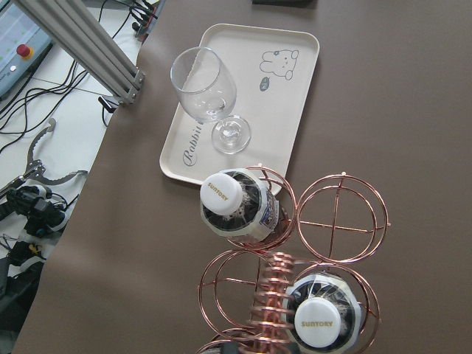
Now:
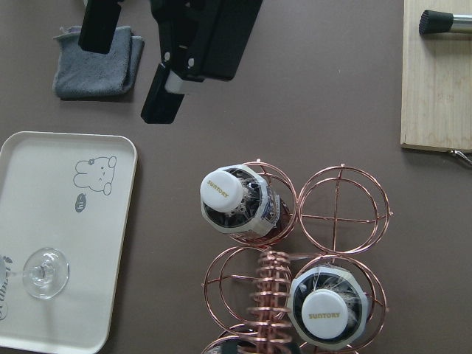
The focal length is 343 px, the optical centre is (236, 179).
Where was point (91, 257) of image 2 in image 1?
[270, 127]
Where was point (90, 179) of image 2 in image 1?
[274, 66]
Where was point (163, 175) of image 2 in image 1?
[340, 69]
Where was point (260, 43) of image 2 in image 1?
out of view
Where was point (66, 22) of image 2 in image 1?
out of view
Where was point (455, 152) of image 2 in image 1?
out of view
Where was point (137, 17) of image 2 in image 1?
out of view
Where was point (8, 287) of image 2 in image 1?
[198, 142]
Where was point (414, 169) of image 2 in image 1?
out of view
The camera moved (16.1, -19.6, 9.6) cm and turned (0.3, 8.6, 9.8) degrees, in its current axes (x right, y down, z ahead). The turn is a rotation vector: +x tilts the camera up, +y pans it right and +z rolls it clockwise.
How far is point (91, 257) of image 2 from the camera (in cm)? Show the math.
Match in image 1: (270, 127)
Lens distortion: small
With the camera's turn undone = (270, 127) rotated by (-0.3, -8.6, -9.8) degrees = (209, 128)
Shift in y = 128 - 257 = -129 px
Pixels from centre = 128 - 179 = -51 px
Depth = (focal length * move down - pixels from centre * move ahead) / shift = (343 * (-19.6) - (-51) * 9.6) / (-129) = (-6722.8 - (-489.6)) / (-129) = -6233.2 / (-129) = 48.3 cm
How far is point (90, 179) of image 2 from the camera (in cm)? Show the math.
Match in image 1: (274, 66)
Lens distortion: small
With the camera's turn undone = (274, 66) rotated by (-0.3, -8.6, -9.8) degrees = (203, 68)
Shift in x = 203 - 90 = 113 px
Pixels from centre = 203 - 236 = -33 px
Depth = (focal length * move right - pixels from centre * move ahead) / shift = (343 * 16.1 - (-33) * 9.6) / 113 = (5522.3 - (-316.8)) / 113 = 5839.1 / 113 = 51.7 cm
